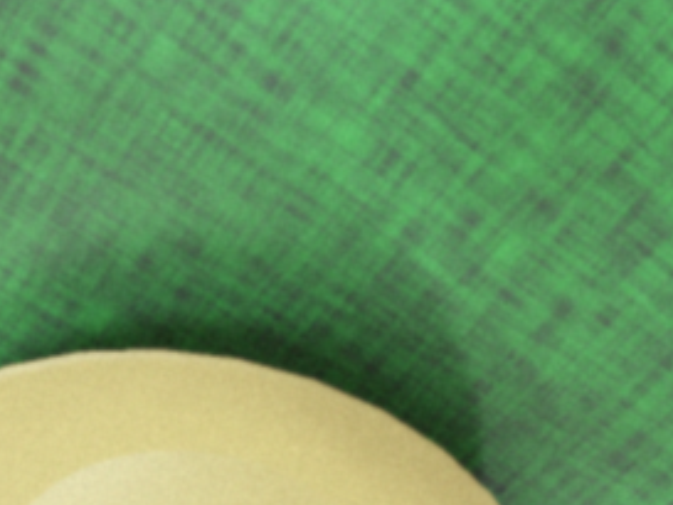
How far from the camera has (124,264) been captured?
0.208 m

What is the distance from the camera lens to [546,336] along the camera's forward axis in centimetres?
21.1

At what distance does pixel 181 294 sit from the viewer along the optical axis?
211 millimetres

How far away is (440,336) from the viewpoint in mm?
212

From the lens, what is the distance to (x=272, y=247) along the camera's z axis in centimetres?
20.5
